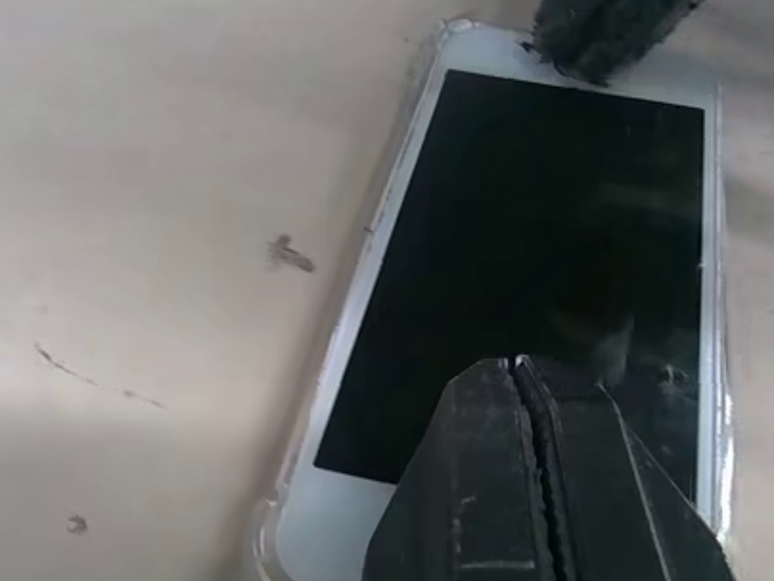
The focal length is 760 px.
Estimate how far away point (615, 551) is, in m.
0.061
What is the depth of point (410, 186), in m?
0.131
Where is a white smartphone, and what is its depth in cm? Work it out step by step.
Position in the image: (550, 213)
Endpoints: (341, 316), (721, 316)
Size in the image = 721 - 341 = 380 px
True size ≈ 6.2 cm
Distance = focal length * true size / size in the image = 760 * 6.2 / 380 = 12.4 cm
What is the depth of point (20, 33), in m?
0.137
